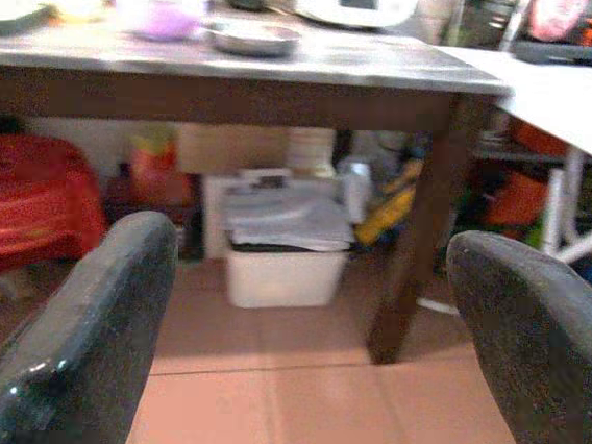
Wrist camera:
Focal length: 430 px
Input: At what distance from the camera does point [73, 304] appear? Use a full sentence.
Output: Point [73, 304] sits 6.3 cm from the camera.
Input: At what distance from the camera does point [136, 278] appear? Use a full sentence.
Output: Point [136, 278] sits 7.4 cm from the camera.
Input: At what distance from the camera does point [405, 47] appear? Use a full sentence.
Output: Point [405, 47] sits 83.0 cm from the camera.
